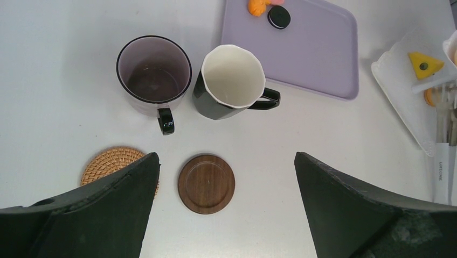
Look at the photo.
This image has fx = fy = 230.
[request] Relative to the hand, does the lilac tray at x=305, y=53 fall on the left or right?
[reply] Confirmed: right.
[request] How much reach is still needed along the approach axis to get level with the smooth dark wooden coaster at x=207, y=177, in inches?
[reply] About 3.5 in, forward only.
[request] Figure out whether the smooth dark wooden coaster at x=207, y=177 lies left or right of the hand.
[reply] Confirmed: left.
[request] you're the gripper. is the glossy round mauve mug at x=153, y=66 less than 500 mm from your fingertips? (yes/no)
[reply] Yes
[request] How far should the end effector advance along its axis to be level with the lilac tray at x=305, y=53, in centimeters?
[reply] Roughly 33.7 cm ahead of the tips.
